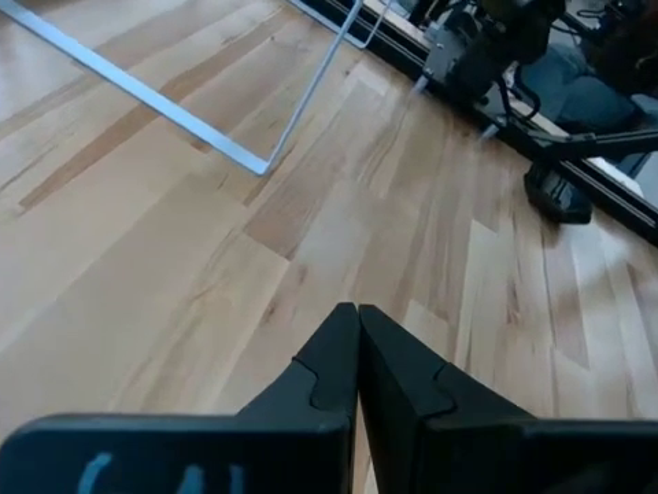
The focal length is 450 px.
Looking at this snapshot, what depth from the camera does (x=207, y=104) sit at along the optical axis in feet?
1.146

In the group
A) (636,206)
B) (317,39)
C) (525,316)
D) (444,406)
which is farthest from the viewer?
(636,206)

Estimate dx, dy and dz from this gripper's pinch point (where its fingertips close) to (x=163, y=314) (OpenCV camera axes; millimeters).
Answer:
(-95, 15, 121)

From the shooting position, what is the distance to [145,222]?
0.849 ft

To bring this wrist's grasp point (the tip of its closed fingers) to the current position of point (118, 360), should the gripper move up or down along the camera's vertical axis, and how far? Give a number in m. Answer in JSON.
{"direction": "down", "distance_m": 0.033}

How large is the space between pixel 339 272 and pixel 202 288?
0.097m

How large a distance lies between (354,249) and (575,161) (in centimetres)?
42.5

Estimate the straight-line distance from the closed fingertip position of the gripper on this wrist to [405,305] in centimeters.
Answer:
21.3

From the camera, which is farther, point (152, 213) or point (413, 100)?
point (413, 100)

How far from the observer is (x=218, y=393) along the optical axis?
21.9 centimetres

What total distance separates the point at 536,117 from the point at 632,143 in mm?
139

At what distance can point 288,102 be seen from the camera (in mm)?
404

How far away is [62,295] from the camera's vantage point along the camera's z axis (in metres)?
0.212

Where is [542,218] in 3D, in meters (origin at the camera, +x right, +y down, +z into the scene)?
(0.239, -0.031, 0.500)

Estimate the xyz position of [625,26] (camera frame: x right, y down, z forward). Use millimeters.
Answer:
(928, -688, 1395)

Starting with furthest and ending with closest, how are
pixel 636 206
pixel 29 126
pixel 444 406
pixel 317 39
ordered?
1. pixel 636 206
2. pixel 317 39
3. pixel 29 126
4. pixel 444 406

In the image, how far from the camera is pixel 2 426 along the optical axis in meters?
0.172

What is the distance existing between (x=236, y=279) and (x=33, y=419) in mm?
120

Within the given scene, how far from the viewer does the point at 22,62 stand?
28.7 centimetres

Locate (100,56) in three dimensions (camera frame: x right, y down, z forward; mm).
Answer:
(-169, -140, 325)

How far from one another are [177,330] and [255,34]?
0.340 metres

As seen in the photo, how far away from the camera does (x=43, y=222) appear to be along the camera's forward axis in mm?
229

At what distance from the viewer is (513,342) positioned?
34.9 centimetres

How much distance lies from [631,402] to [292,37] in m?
0.477

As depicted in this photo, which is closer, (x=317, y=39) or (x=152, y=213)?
(x=152, y=213)

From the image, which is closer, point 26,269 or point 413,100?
point 26,269

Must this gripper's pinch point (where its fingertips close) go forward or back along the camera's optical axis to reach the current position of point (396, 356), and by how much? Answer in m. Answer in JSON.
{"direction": "back", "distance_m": 0.032}
